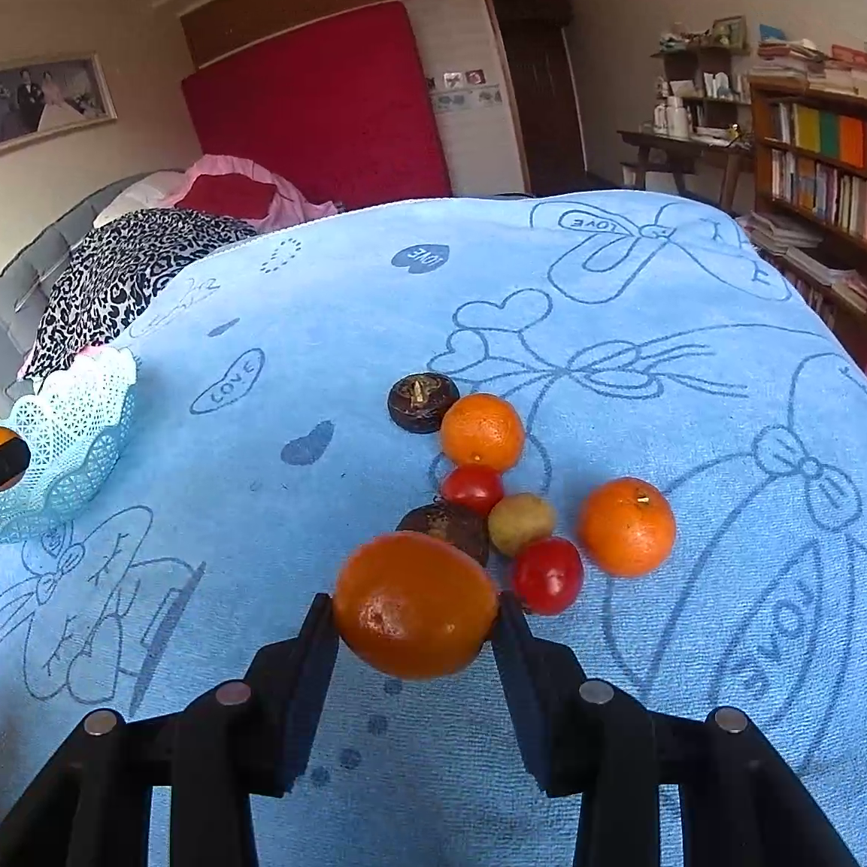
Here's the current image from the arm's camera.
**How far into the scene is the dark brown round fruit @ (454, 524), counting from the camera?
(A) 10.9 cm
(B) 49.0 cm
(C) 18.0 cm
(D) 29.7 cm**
(C) 18.0 cm

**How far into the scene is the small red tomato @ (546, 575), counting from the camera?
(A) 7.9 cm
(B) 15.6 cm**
(B) 15.6 cm

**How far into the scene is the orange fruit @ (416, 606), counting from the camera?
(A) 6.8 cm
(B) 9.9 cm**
(B) 9.9 cm

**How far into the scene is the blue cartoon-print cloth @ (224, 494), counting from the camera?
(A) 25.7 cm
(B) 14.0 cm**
(A) 25.7 cm

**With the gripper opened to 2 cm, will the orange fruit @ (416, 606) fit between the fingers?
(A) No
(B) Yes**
(A) No

